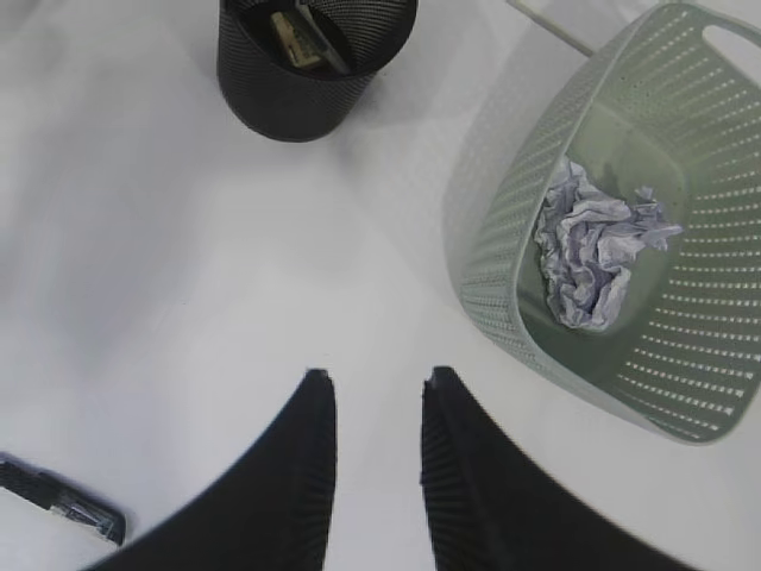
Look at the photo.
How far forward is the basket at (659, 113), measured from the fingertips along where the gripper points?
Answer: I'd say 28.6 centimetres.
how much up/down does the arm need to go, in the gripper's own frame, to face the basket at (659, 113) straight on
Answer: Around 0.3 centimetres up, I think.
How far across, left or right, is the basket at (659, 113) from the jaws?
Answer: It comes to 19.0 centimetres to the right.
